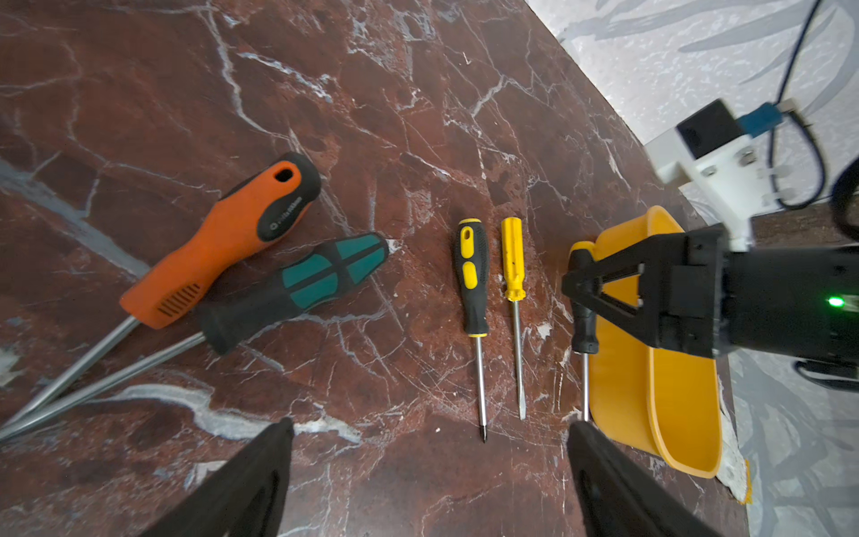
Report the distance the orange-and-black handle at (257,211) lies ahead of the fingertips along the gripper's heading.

7.5 cm.

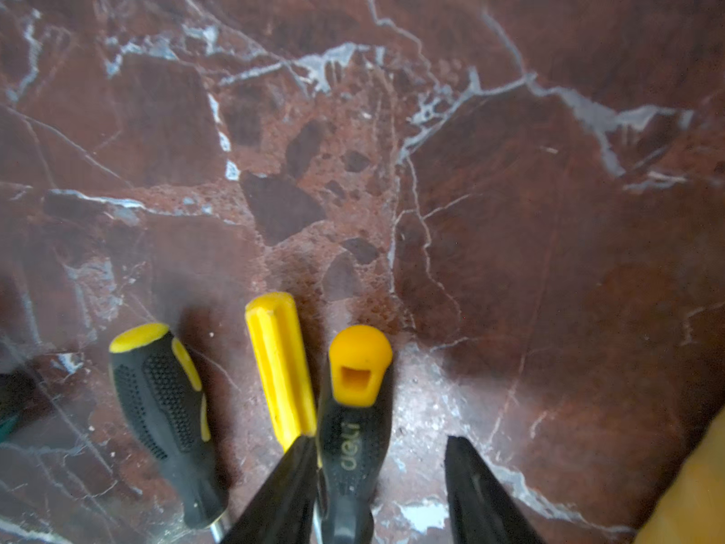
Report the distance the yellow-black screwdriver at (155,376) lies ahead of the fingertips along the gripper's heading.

1.7 cm.

